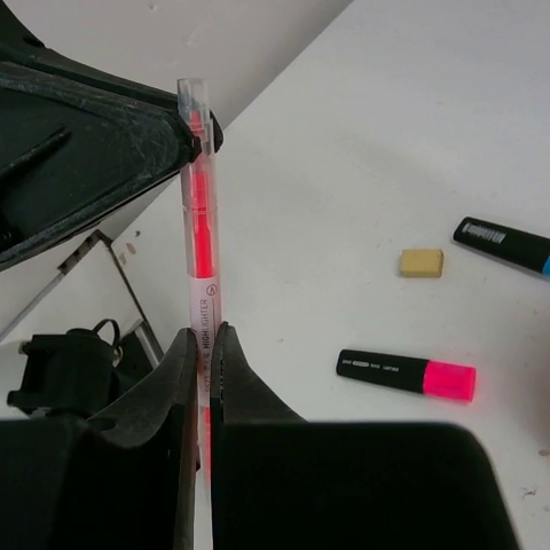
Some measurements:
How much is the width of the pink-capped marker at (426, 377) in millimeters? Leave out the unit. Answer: 24
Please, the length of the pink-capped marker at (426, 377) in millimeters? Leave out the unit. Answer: 102
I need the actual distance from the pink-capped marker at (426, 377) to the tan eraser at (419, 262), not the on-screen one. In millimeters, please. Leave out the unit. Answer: 100
